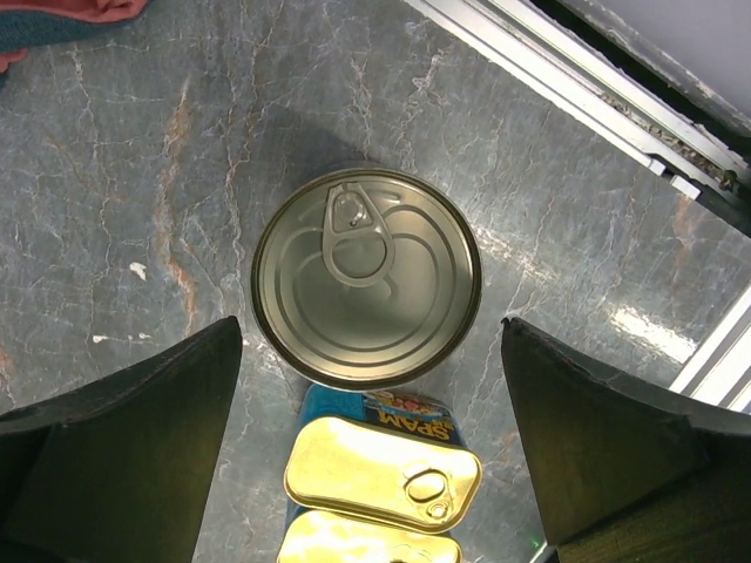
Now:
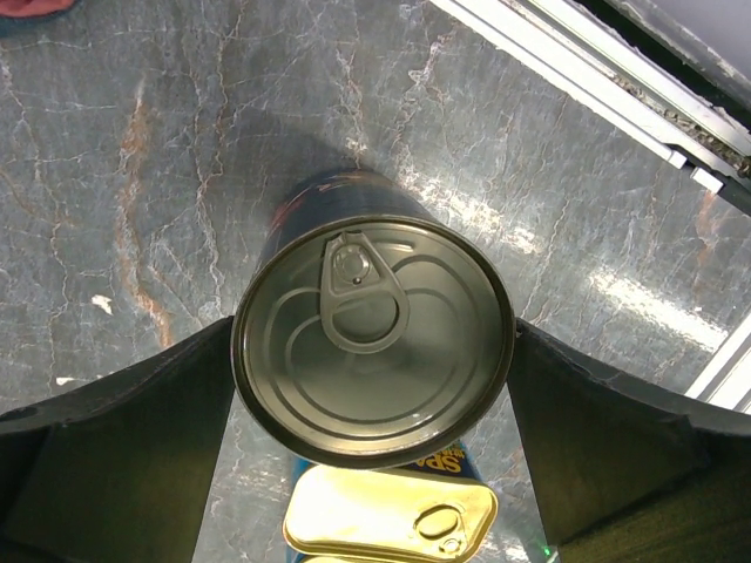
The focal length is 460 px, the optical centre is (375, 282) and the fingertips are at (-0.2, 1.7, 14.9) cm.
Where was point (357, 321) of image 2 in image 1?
[352, 259]
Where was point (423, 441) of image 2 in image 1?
[405, 372]
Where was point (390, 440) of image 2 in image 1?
[377, 368]
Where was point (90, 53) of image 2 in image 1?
[147, 55]
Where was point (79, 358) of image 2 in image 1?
[114, 319]
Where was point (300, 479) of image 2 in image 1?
[301, 432]
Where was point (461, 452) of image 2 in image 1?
[451, 425]
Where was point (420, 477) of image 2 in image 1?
[410, 439]
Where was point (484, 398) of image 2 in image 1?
[457, 335]
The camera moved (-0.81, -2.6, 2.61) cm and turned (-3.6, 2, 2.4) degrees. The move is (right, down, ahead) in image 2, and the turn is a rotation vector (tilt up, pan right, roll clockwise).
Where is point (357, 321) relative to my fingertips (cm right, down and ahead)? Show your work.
Same point in image 1: (352, 259)
Lens distortion: small
Without the rotation = (352, 259) rotated by (3.6, -2, -2.4) degrees = (334, 231)
Shift in y = 231 − 321 = -90 px
Pixels from centre = 231 − 282 = -51 px
Depth = (focal length × move down − pixels from centre × move ahead) ÷ shift = (460 × (-2.6) − (-51) × 2.61) ÷ (-90) = (-1196 − (-133.11)) ÷ (-90) = -1062.89 ÷ (-90) = 11.8 cm
Right of the camera = (x − centre x) × depth ÷ focal length = (357 − 375) × 11.8 ÷ 460 = -0.5 cm
Down from the camera = (y − centre y) × depth ÷ focal length = (321 − 282) × 11.8 ÷ 460 = 1.0 cm
From the fingertips = (right, down, depth) − fingertips = (-0.5, 1.0, 11.8) − (-0.2, 1.7, 14.9) = (-0.3, -0.7, -3.1) cm
Would closing now pinch that exact spot? no
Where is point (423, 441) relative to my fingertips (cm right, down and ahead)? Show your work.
Same point in image 1: (405, 372)
Lens distortion: small
Without the rotation = (405, 372) rotated by (3.6, -2, -2.4) degrees = (392, 341)
Shift in y = 341 − 441 = -100 px
Pixels from centre = 341 − 282 = 59 px
Depth = (focal length × move down − pixels from centre × move ahead) ÷ shift = (460 × (-2.6) − 59 × 2.61) ÷ (-100) = (-1196 − 153.99) ÷ (-100) = -1349.99 ÷ (-100) = 13.5 cm
Right of the camera = (x − centre x) × depth ÷ focal length = (423 − 375) × 13.5 ÷ 460 = 1.4 cm
Down from the camera = (y − centre y) × depth ÷ focal length = (441 − 282) × 13.5 ÷ 460 = 4.7 cm
From the fingertips = (right, down, depth) − fingertips = (1.4, 4.7, 13.5) − (-0.2, 1.7, 14.9) = (1.6, 3.0, -1.4) cm
Would closing now pinch that exact spot? maybe
